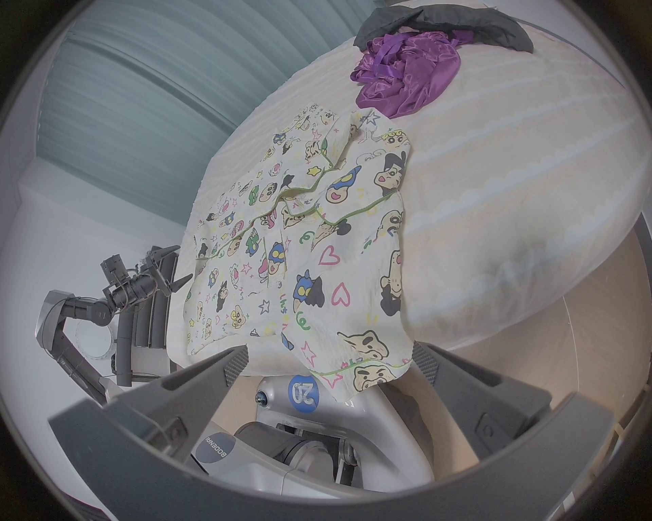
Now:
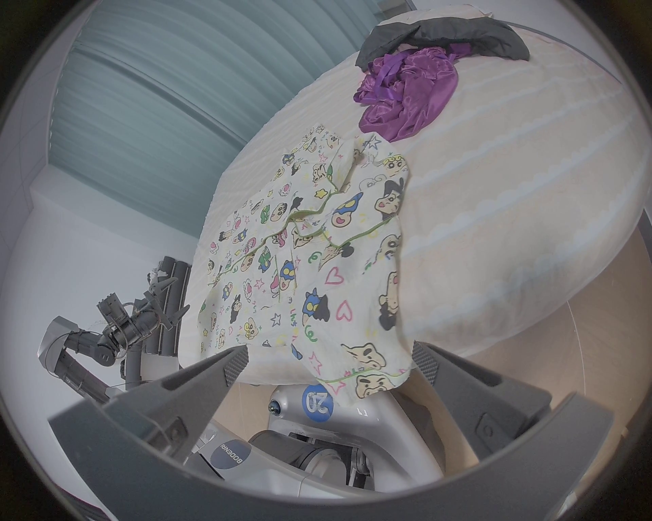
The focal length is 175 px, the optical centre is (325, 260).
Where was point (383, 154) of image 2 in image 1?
[382, 129]
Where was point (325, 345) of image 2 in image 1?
[319, 333]
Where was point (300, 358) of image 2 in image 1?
[291, 348]
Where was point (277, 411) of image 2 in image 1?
[264, 402]
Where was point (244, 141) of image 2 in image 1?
[235, 126]
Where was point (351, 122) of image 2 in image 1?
[348, 100]
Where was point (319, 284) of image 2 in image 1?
[312, 265]
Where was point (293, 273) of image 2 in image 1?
[283, 255]
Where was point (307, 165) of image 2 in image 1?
[299, 143]
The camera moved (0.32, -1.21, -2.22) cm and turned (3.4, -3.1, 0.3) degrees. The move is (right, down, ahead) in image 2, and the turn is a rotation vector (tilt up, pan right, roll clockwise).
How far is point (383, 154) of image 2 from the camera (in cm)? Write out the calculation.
In image 1: (382, 129)
Lens distortion: too large to triangulate
Depth ≈ 24.5 cm
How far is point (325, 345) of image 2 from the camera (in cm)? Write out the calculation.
In image 1: (319, 333)
Lens distortion: small
Corrected for the turn = (319, 333) rotated by (-3.4, 3.1, -0.3) degrees = (329, 345)
Disparity in x = 329 - 325 = 4 px, too small to triangulate
Depth ≈ 19.4 cm
